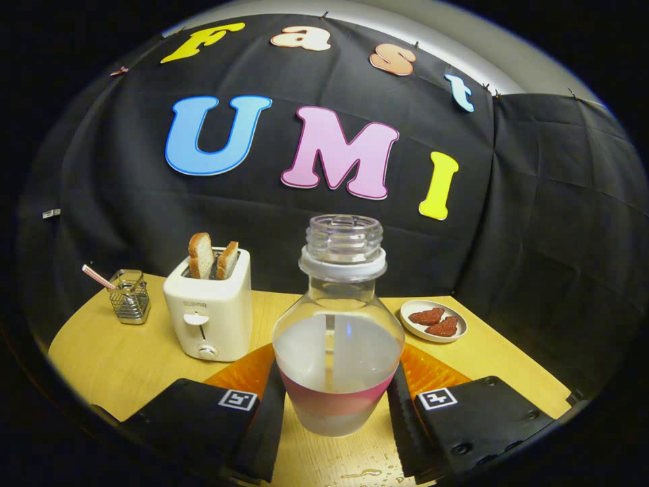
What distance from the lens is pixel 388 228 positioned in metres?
0.74

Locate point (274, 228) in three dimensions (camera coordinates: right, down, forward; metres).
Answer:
(-0.146, -0.051, 0.627)

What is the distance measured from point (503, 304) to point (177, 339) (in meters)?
1.22

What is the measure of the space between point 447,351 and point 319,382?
472mm

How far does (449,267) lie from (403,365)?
0.98 metres

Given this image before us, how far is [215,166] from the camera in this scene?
1.739 ft

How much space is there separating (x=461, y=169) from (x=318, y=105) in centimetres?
66.5

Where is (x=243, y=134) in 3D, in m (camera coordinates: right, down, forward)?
(-0.234, -0.351, 0.526)

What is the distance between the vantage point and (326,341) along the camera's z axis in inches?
3.19

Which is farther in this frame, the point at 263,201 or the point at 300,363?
the point at 263,201

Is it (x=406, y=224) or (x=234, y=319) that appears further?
(x=406, y=224)

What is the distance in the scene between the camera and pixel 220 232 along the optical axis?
1.917ft

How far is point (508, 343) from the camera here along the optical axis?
385 millimetres

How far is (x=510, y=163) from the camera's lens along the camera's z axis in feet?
2.50

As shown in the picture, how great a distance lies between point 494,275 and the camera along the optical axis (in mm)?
825

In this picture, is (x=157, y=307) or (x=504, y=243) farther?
(x=504, y=243)

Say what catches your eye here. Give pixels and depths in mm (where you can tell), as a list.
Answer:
- uncapped clear bottle (338, 325)
- cream toaster (209, 311): 250 mm
- small wire basket (130, 296)
- orange coaster (436, 372): 82 mm
- small white plate (433, 321): 493 mm
- light wooden table (105, 365)

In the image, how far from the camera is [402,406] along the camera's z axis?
0.06 metres
